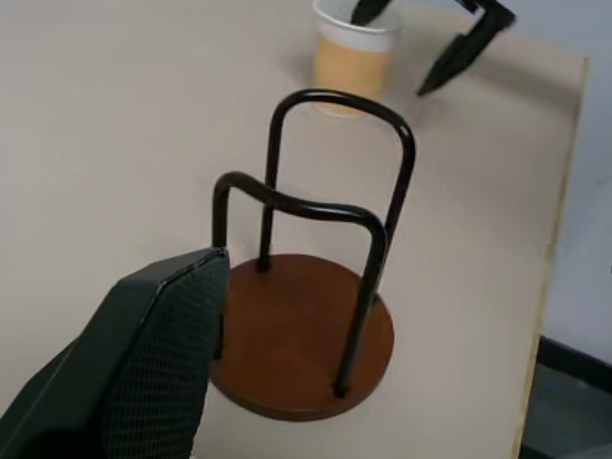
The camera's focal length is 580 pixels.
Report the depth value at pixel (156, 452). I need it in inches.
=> The depth is 2.9 in.
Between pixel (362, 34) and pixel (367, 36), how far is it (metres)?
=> About 0.004 m, straight-line.
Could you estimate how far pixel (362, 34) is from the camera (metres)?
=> The camera is 0.435 m from pixel (362, 34).
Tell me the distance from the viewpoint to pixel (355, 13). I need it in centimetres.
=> It's roughly 44.6 cm from the lens.
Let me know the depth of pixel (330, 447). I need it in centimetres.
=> I'd say 26.4 cm.
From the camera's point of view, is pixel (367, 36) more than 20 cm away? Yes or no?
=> yes
